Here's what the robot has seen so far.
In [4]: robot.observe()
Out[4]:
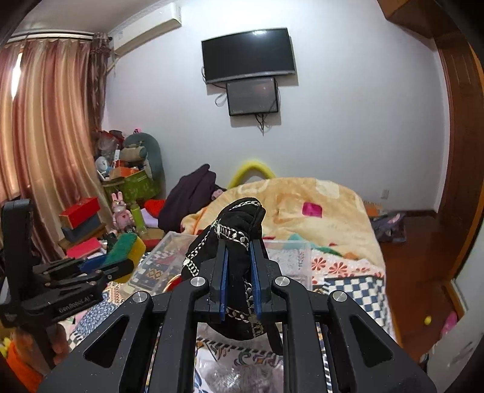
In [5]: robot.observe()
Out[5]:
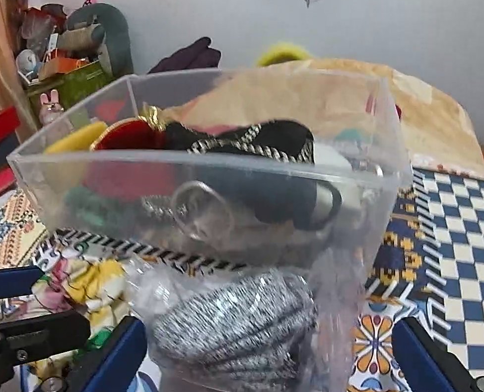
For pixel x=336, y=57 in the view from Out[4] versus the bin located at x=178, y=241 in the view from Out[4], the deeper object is pixel x=336, y=57 in the view from Out[4].
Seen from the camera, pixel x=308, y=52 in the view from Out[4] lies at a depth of 1.063 metres.
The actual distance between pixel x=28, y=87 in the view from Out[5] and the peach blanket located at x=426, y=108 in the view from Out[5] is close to 1.865 metres.
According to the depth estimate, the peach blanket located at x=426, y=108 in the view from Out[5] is 0.636 metres from the camera.
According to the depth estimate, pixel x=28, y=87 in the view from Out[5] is 1.362 metres from the camera.
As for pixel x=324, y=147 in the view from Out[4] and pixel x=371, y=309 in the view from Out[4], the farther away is pixel x=324, y=147 in the view from Out[4].
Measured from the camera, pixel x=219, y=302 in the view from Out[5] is 0.103 metres away.
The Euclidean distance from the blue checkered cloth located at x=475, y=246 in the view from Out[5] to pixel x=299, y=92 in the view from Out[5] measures 0.187 metres.
